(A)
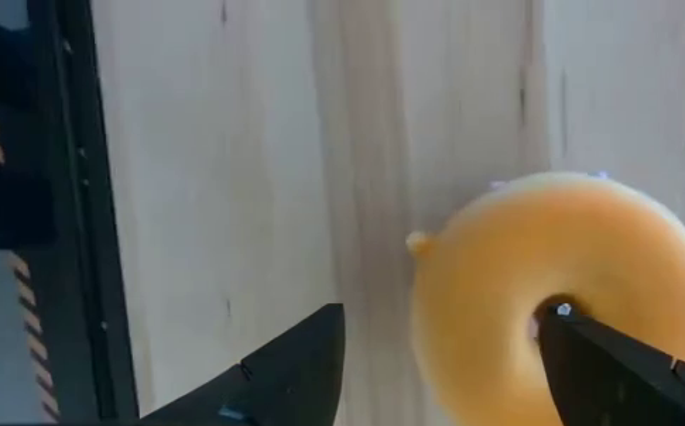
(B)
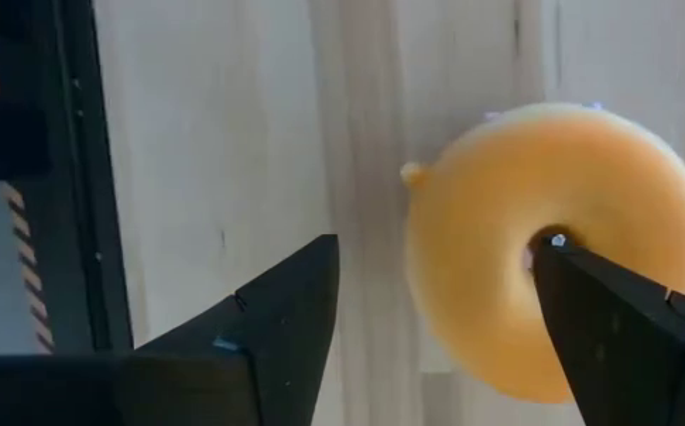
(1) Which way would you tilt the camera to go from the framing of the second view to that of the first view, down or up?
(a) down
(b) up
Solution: b
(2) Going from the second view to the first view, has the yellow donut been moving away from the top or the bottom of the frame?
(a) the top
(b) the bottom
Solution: a
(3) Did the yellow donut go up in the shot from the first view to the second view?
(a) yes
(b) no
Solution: a
